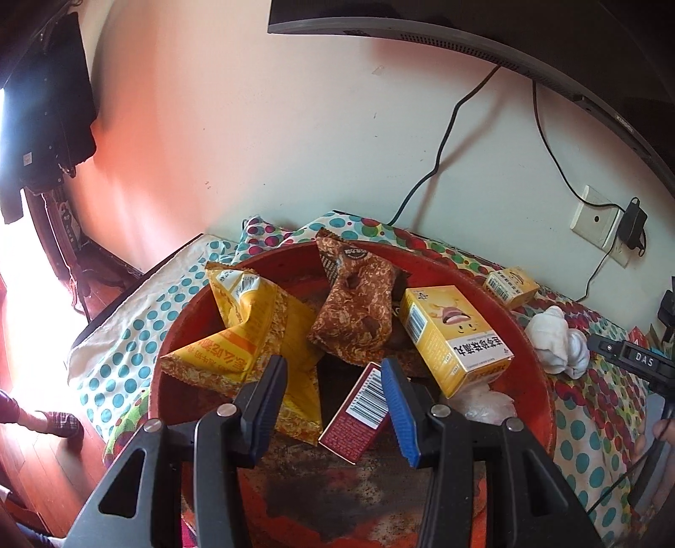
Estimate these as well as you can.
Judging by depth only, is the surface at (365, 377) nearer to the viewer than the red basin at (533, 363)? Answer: yep
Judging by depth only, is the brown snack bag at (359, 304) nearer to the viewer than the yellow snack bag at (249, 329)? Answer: nope
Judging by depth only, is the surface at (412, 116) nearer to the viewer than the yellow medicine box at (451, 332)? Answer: nope
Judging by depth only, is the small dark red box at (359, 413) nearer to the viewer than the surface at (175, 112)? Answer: yep
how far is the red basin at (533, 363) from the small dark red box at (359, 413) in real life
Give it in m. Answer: roughly 0.180 m
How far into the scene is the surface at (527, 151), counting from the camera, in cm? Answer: roughly 26.0 cm
